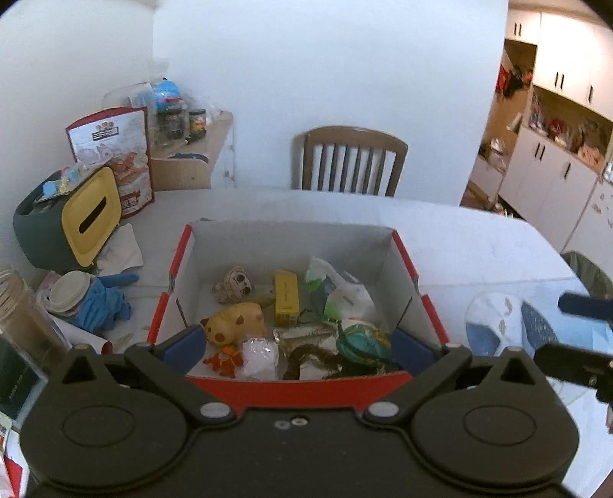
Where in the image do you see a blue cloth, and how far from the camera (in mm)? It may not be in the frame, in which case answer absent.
(104,307), 319 mm
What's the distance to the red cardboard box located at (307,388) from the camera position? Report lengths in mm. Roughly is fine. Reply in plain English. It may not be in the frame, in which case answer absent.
202 mm.
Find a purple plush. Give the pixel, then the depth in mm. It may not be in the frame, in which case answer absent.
absent
